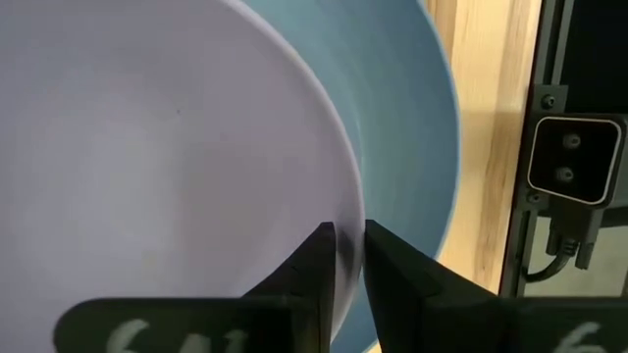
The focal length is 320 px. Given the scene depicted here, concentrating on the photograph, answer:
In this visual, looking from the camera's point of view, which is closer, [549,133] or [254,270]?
[254,270]

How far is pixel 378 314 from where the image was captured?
87mm

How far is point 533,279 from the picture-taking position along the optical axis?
0.710 feet

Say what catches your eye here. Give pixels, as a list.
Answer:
- plate [412, 118]

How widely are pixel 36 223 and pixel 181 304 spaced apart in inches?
6.00

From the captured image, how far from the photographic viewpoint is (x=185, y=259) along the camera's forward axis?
6.10 inches

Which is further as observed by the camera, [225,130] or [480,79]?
[480,79]

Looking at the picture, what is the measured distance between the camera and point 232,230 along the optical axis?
0.153 meters

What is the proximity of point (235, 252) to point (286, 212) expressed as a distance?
0.114 feet

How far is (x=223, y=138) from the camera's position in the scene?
0.142 m

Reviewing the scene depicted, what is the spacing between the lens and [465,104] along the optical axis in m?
0.178

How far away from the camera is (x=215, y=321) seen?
3.6cm

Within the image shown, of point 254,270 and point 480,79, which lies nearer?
point 254,270

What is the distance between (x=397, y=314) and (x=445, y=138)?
8.3 centimetres

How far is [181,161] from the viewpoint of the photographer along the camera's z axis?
148mm

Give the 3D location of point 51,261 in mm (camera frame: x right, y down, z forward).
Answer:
(-122, 37, 144)

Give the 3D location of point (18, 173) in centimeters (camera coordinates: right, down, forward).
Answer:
(-12.6, -0.3, 13.3)

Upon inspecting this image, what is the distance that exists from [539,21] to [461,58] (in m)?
0.051
